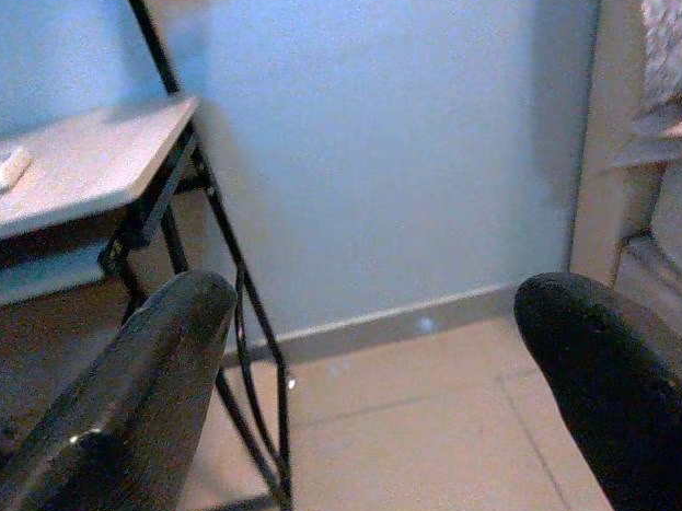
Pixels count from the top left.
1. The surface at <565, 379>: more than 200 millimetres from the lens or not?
No
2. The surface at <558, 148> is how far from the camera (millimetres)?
863 millimetres
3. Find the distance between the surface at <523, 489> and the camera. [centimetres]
76.0 centimetres
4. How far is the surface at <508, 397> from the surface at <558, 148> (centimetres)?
50.7 centimetres
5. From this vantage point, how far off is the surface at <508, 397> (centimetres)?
89.2 centimetres
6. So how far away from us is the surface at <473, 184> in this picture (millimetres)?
888 millimetres
